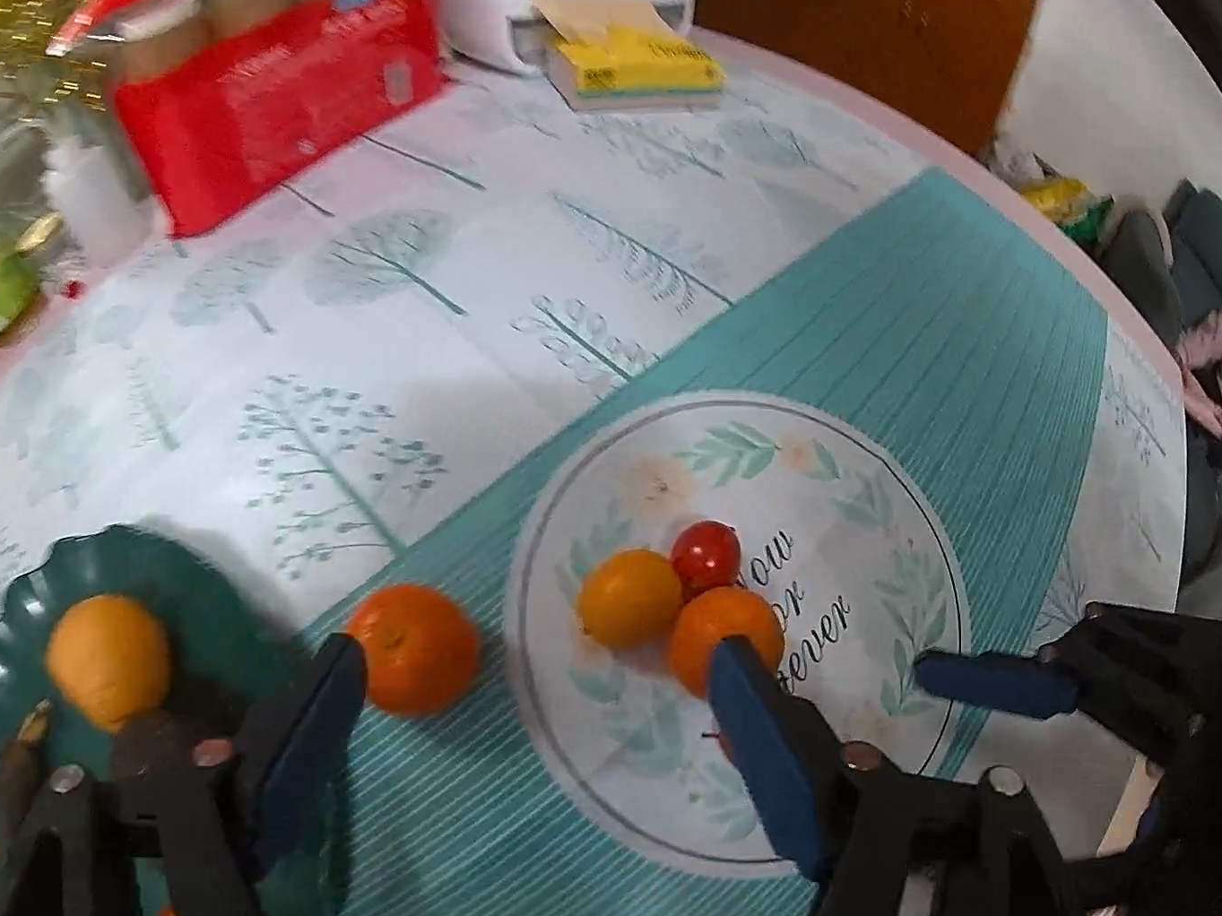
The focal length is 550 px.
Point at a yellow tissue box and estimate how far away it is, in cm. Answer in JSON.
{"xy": [642, 68], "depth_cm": 33.8}
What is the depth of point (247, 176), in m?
0.322
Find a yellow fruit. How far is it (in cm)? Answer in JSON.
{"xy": [628, 597], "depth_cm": 17.5}
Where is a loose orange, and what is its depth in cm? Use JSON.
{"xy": [411, 648], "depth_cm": 16.3}
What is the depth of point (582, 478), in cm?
22.5
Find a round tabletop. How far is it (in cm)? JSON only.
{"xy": [443, 323], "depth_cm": 26.8}
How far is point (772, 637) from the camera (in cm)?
15.9
